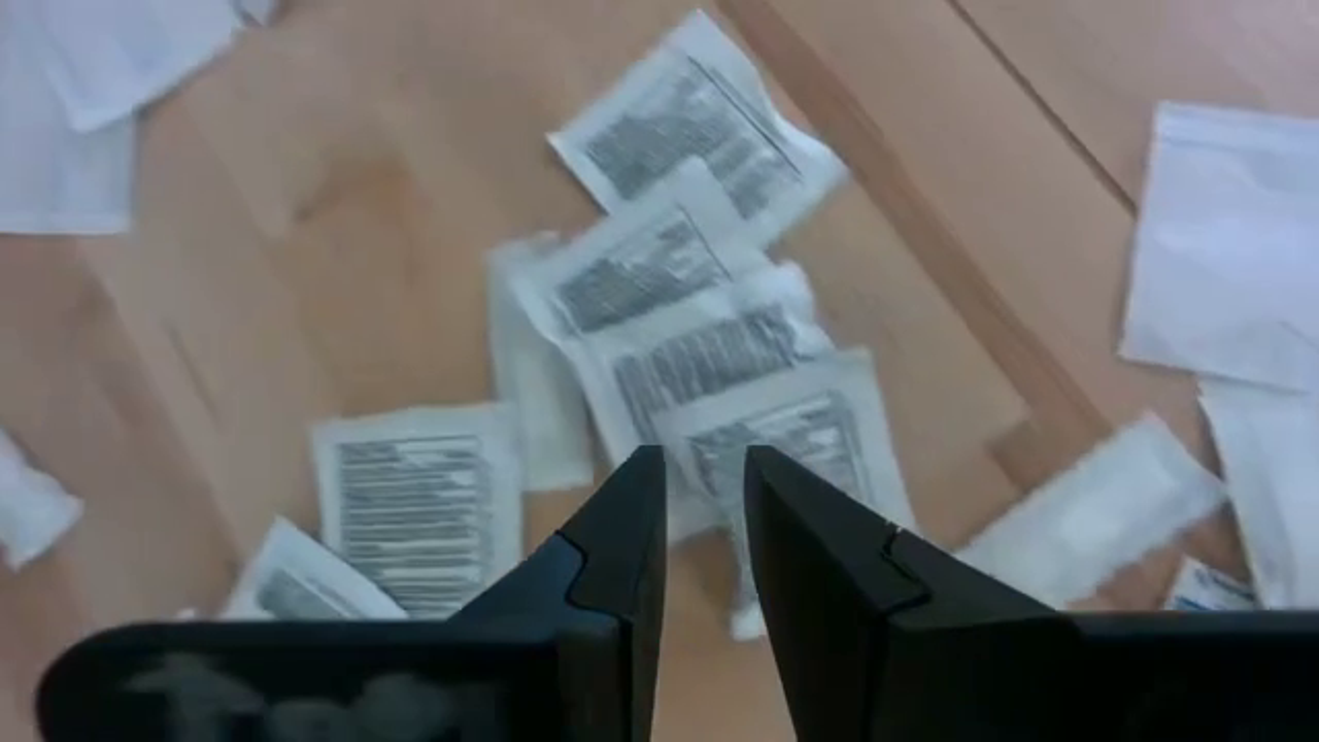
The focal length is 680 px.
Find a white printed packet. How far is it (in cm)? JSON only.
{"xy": [685, 110], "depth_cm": 16.3}
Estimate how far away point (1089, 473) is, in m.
0.14
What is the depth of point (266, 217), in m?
0.18
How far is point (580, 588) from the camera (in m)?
0.06
